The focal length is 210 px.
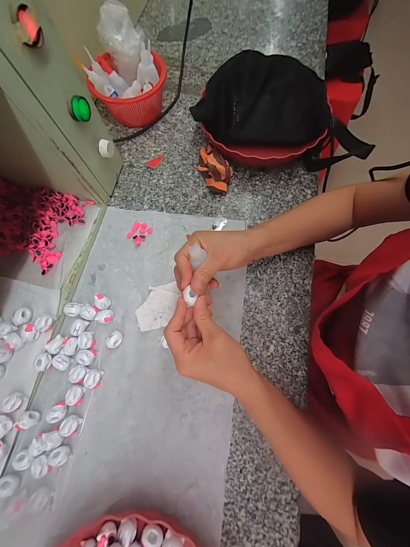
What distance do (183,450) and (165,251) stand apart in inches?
11.81

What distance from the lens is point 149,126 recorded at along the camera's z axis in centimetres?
46.4

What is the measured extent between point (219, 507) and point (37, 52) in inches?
22.72

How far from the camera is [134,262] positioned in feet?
1.22

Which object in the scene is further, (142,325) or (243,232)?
(142,325)

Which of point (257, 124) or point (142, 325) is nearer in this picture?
point (142, 325)

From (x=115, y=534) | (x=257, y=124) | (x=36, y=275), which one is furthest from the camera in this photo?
(x=257, y=124)

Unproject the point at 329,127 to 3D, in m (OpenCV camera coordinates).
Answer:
(0.228, -0.267, 0.387)

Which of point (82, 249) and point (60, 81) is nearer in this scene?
point (60, 81)

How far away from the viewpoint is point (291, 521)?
27.1cm

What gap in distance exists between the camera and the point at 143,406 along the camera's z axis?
0.31m

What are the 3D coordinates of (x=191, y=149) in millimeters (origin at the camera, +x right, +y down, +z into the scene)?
(-29, -258, 441)

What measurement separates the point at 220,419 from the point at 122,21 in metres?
0.69

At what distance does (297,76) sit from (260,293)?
0.39m

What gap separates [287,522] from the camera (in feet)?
0.89

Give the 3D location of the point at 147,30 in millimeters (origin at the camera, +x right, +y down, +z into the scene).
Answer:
(-151, -641, 557)

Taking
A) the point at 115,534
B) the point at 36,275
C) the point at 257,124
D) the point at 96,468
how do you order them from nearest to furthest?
the point at 115,534 < the point at 96,468 < the point at 36,275 < the point at 257,124

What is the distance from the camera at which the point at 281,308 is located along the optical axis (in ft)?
1.14

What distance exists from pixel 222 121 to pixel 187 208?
17.1 centimetres

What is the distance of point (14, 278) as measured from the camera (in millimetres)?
342

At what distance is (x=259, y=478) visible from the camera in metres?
0.28

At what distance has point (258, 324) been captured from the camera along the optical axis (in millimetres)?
340

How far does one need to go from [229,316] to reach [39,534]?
0.37 m
